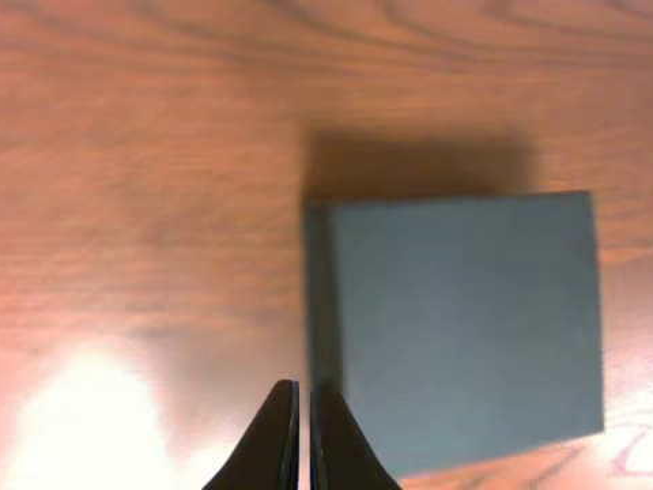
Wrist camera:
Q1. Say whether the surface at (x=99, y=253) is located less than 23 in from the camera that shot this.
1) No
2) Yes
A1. 2) Yes

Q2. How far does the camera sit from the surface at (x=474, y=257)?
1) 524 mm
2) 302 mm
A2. 2) 302 mm

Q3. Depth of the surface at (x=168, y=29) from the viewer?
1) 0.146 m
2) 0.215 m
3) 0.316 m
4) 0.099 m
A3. 3) 0.316 m

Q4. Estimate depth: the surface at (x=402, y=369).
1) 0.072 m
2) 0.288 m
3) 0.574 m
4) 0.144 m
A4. 2) 0.288 m

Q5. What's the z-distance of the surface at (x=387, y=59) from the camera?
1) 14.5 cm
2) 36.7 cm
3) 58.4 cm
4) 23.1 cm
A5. 2) 36.7 cm

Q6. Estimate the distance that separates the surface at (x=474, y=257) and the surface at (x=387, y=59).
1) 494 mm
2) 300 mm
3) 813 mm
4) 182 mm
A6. 4) 182 mm

